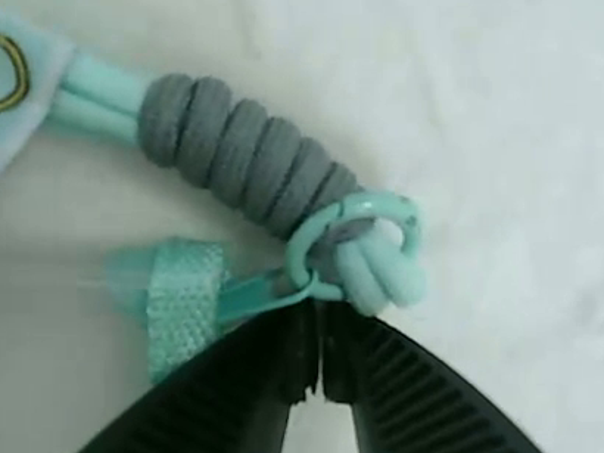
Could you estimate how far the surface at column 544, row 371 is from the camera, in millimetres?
approximately 149 millimetres
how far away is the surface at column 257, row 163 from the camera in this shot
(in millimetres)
approximately 117 millimetres
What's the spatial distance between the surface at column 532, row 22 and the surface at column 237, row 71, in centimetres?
approximately 6.0 centimetres
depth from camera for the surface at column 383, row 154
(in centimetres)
approximately 13.9 centimetres
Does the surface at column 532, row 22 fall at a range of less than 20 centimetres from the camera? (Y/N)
Y
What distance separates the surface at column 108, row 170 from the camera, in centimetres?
approximately 14.2 centimetres
